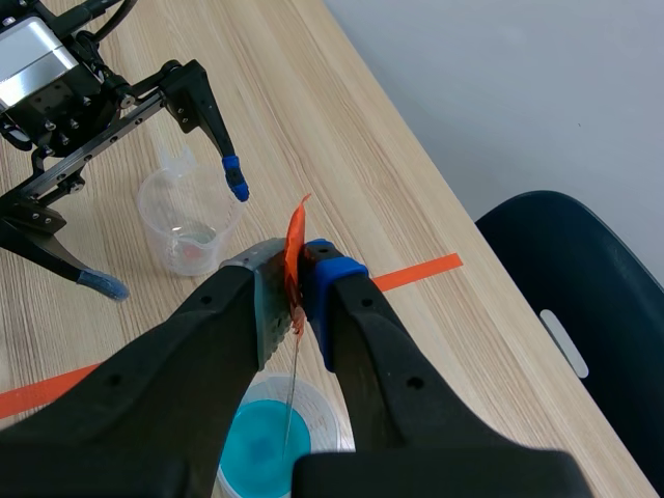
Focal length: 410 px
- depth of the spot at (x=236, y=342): 93 mm
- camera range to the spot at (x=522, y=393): 474 mm
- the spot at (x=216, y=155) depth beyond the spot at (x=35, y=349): 174 mm
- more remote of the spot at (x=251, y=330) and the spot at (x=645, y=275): The spot at (x=645, y=275)
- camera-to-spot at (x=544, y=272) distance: 606 mm
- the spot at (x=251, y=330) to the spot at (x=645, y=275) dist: 617 mm
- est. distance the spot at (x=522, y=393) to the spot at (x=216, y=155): 478 mm
